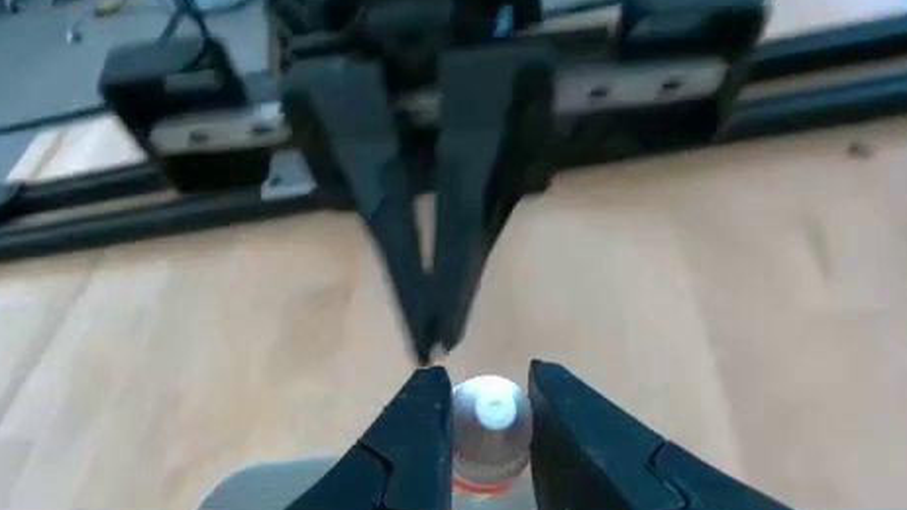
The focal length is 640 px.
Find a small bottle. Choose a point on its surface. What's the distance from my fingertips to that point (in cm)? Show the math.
Where the fingertips would meet: at (482, 383), depth ≈ 11.0 cm
Small bottle: at (489, 401), depth ≈ 9.6 cm
Forward = object depth − fingertip depth = 9.6 − 11.0 = -1.4 cm
Right of the fingertips ≈ 0.0 cm
Down from the fingertips ≈ 0.1 cm
Total distance = √(forward² + right² + down²) = √((-1.4)² + 0.0² + 0.1²) = 1.4 cm
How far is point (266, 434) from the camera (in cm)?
33.5
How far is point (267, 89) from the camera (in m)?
0.182
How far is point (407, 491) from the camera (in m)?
0.064
